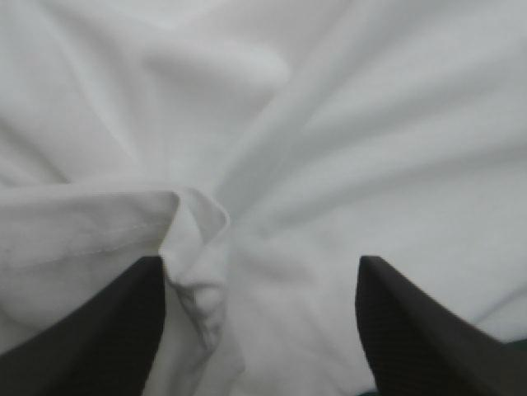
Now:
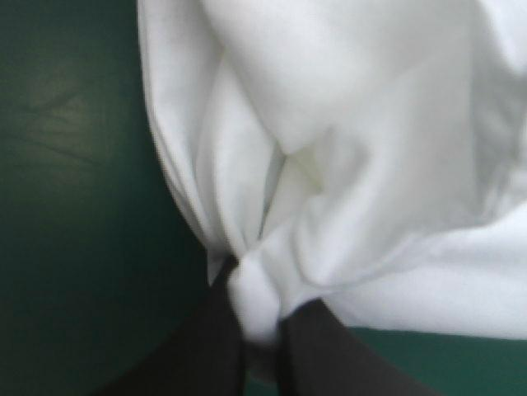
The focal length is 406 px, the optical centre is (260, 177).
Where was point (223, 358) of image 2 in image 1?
on the gripper
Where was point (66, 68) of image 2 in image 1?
out of view
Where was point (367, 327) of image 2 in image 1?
out of view
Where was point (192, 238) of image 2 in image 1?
out of view
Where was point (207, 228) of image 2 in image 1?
out of view
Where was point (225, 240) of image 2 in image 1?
out of view
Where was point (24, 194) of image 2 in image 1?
out of view
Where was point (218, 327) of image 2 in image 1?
on the gripper
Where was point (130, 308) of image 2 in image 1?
out of view
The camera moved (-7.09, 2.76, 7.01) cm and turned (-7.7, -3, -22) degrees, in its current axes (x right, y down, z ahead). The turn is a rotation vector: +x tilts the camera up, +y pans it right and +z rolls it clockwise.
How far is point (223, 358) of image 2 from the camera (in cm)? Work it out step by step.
Same point in image 1: it moves with the camera, so can't triangulate
Estimated depth: about 6.9 cm
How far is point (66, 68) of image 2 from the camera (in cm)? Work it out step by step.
Same point in image 1: out of view, so can't triangulate
Estimated depth: about 10.7 cm
